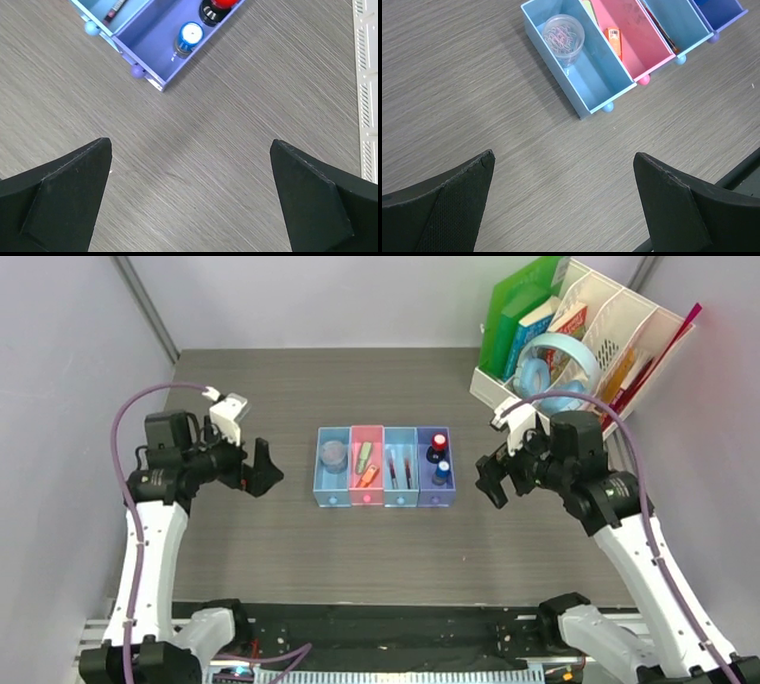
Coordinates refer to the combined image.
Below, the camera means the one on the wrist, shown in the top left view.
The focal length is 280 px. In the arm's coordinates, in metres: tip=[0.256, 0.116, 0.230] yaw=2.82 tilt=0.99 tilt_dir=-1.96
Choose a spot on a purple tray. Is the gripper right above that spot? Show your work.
Purple tray: pixel (152, 31)
Spot straight below the gripper: (176, 143)
Error right in the image ≈ -0.033 m
Error up in the image ≈ 0.147 m
Image right, in the arm's axes = (cos(yaw), sin(yaw)) = (cos(2.82), sin(2.82)) = (-0.949, 0.316)
Image up, in the arm's axes = (-sin(yaw), cos(yaw)) = (-0.316, -0.949)
Move = error right × image right + error up × image up = -0.033 × (-0.949, 0.316) + 0.147 × (-0.316, -0.949) = (-0.015, -0.150) m
Target = tip + move = (0.256, 0.116) + (-0.015, -0.150) = (0.241, -0.034) m
Distance to move = √((-0.015)² + (-0.150)²) = 0.151 m
Lined up (within 0.02 m)? 0.151 ≥ 0.02, so no
